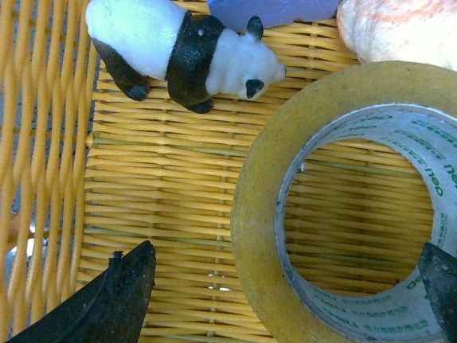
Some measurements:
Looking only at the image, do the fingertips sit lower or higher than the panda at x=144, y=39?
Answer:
Lower
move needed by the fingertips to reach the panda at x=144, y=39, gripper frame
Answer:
Left by 0.050 m, then up by 0.059 m, then forward by 0.048 m
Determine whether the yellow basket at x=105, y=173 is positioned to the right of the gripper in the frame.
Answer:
No
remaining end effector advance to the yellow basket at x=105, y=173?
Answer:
About 0.058 m
